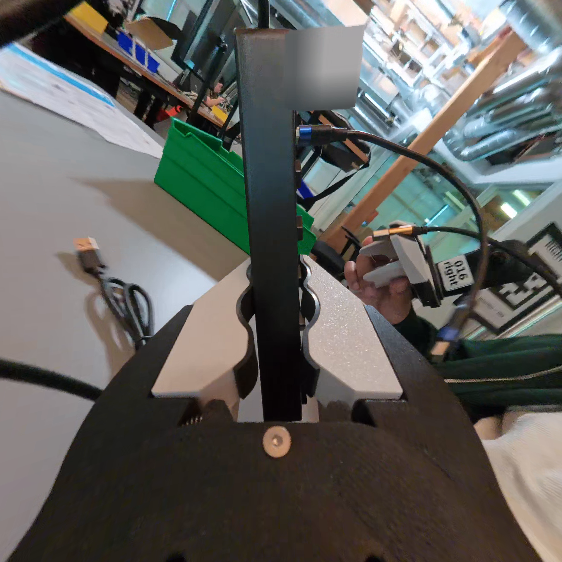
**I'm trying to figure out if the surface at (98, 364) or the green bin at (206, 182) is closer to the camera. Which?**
The surface at (98, 364)

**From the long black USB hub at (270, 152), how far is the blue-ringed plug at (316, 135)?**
3.7 centimeters

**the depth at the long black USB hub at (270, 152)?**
8.5 centimeters

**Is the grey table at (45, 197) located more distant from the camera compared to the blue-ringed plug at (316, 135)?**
Yep

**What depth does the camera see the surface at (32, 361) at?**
12.5 centimeters

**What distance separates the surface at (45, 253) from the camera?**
17.6 centimeters

